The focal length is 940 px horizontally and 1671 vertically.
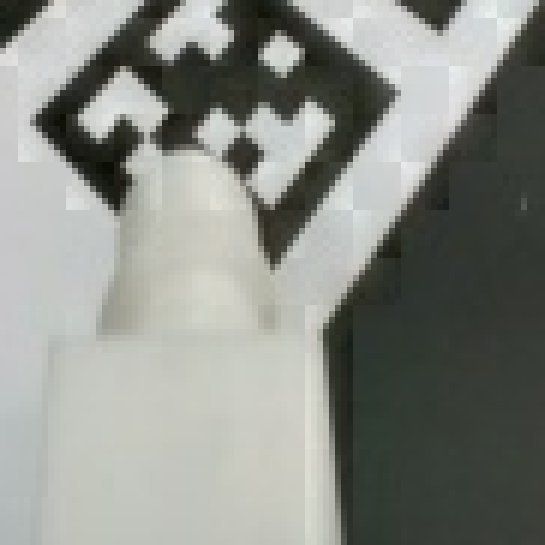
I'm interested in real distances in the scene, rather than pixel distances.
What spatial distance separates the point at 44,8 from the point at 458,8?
0.266ft

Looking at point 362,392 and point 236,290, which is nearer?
point 236,290

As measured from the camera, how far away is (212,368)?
10.3cm

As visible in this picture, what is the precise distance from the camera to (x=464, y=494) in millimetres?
135

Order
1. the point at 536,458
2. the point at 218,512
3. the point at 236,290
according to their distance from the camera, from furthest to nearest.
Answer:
the point at 536,458 → the point at 236,290 → the point at 218,512

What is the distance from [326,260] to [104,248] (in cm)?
3.7

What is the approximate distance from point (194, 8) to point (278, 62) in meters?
0.02

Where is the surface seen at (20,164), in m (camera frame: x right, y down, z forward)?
(-0.045, -0.011, 0.166)

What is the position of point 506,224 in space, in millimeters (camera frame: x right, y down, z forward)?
(39, -4, 161)

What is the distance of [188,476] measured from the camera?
9.6 centimetres

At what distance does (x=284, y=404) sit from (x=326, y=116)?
76 millimetres

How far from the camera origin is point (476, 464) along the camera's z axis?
0.14 meters

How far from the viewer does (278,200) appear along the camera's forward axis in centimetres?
16.3

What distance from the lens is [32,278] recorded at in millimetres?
154

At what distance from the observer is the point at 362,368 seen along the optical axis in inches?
5.75

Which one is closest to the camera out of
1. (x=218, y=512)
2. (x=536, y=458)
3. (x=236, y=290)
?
(x=218, y=512)

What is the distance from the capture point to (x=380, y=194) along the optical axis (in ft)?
0.54

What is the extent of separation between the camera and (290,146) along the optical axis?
0.554ft

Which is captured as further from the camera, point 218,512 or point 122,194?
point 122,194

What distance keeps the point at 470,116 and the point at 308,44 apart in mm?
31

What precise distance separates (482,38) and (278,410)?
0.319 ft

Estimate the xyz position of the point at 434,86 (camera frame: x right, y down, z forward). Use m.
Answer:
(0.030, -0.019, 0.177)
